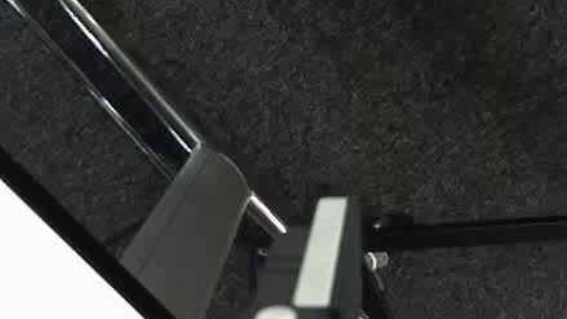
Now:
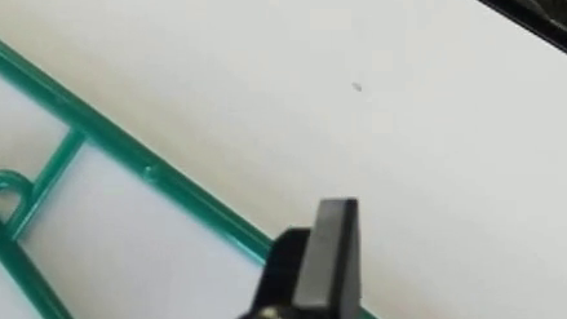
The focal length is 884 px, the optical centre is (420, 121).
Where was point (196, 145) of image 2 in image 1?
out of view
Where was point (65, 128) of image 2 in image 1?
out of view
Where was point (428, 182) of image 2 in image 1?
out of view
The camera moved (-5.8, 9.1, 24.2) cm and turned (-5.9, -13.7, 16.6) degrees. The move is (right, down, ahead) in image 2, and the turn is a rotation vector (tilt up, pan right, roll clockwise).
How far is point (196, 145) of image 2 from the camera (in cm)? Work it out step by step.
Same point in image 1: out of view, so can't triangulate
Depth ≈ 27.8 cm
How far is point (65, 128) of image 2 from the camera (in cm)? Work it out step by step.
Same point in image 1: out of view, so can't triangulate
Depth ≈ 27.8 cm
